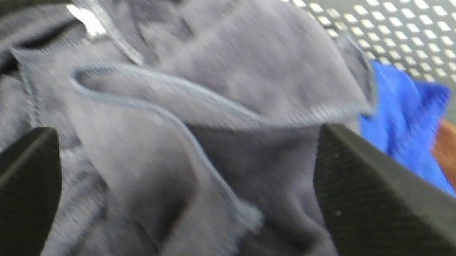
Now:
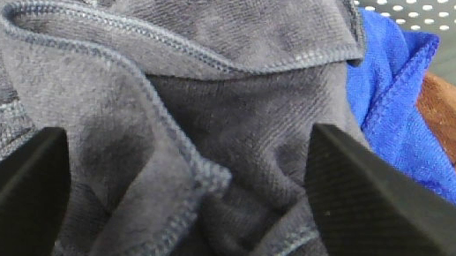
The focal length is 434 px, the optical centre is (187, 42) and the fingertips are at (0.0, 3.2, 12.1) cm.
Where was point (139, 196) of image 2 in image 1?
[186, 232]
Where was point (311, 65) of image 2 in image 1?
[326, 119]
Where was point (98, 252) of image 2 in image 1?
out of view
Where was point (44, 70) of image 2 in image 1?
[105, 122]
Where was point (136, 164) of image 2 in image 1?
[182, 204]
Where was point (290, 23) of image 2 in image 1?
[307, 82]
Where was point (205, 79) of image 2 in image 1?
[238, 130]
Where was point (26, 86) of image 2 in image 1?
[90, 137]
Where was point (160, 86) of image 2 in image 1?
[198, 136]
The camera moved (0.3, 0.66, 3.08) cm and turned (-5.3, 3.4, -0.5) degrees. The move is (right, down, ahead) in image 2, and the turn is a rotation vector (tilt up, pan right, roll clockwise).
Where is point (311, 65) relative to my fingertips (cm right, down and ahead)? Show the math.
Same point in image 1: (326, 119)
Lens distortion: small
Without the rotation = (326, 119) rotated by (5.3, -3.4, 0.5) degrees = (296, 78)
Parallax in x = 296 - 311 = -15 px
Pixels from centre = 296 - 187 = 109 px
Depth = (focal length * move right - pixels from centre * move ahead) / parallax = (434 * 0.3 - 109 * 3.08) / (-15) = (130.2 - 335.72) / (-15) = -205.52 / (-15) = 13.7 cm
Right of the camera = (x - centre x) * depth / focal length = (311 - 187) * 13.7 / 434 = 3.9 cm
Down from the camera = (y - centre y) * depth / focal length = (65 - 42) * 13.7 / 434 = 0.7 cm
From the fingertips = (right, down, depth) - fingertips = (3.9, 0.7, 13.7) - (0.0, 3.2, 12.1) = (3.9, -2.5, 1.6) cm
If I closed now, would that point be between the fingertips? no
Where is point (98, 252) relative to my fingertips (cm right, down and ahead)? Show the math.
Same point in image 1: out of view, so can't triangulate
Depth ≈ 12.8 cm
Right of the camera = (x - centre x) * depth / focal length = (98 - 187) * 12.8 / 434 = -2.6 cm
Down from the camera = (y - centre y) * depth / focal length = (252 - 42) * 12.8 / 434 = 6.2 cm
From the fingertips = (right, down, depth) - fingertips = (-2.6, 6.2, 12.8) - (0.0, 3.2, 12.1) = (-2.6, 3.0, 0.7) cm
If I closed now, would that point be between the fingertips? no
